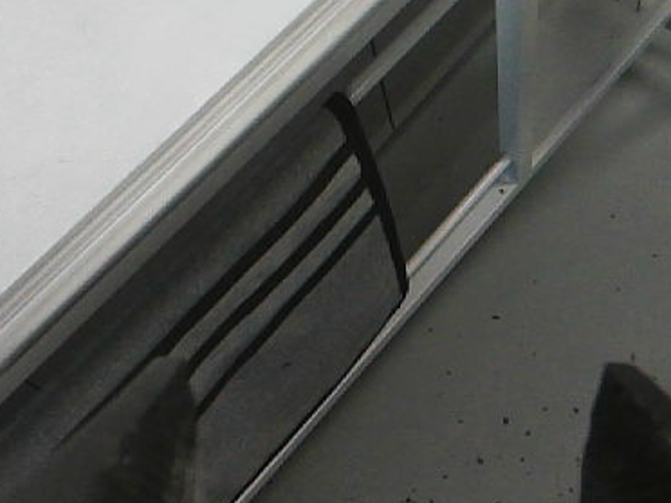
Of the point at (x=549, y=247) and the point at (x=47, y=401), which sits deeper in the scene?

That's the point at (x=549, y=247).

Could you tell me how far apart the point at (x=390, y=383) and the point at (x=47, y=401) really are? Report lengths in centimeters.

Best guess: 73.9cm.

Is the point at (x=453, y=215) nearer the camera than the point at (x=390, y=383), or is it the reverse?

That's the point at (x=453, y=215).

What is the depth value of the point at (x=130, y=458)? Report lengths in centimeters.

That's 9.1cm.

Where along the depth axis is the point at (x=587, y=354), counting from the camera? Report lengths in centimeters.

109.2cm.

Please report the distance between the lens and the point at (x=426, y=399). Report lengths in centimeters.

I'd say 110.2cm.

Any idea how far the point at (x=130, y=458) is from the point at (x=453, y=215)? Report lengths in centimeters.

That's roughly 62.8cm.

